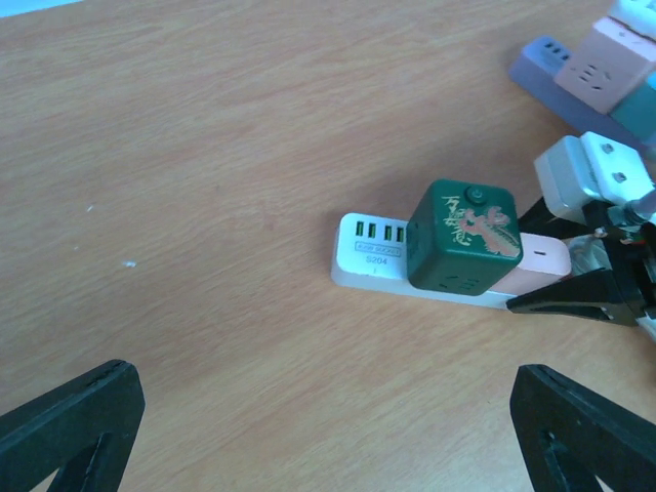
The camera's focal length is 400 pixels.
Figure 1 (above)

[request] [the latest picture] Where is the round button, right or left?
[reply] Right
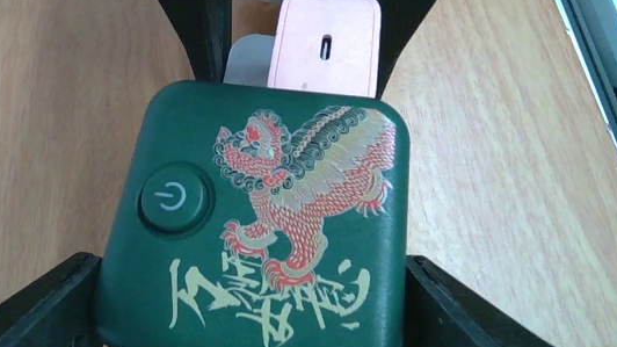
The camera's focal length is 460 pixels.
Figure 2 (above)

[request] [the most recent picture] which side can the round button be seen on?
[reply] Left
